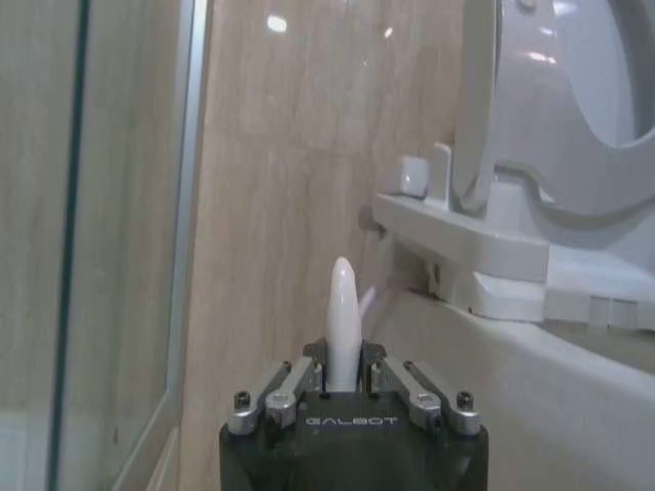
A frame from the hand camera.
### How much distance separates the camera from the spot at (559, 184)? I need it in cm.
45.4 centimeters.

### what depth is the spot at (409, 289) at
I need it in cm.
53.5 centimeters.

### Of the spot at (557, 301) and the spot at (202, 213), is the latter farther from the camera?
Yep.

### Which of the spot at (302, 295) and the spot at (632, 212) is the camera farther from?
The spot at (302, 295).

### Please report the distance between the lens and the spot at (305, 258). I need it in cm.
67.0 centimeters.

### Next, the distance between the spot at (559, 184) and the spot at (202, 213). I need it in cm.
58.4 centimeters.

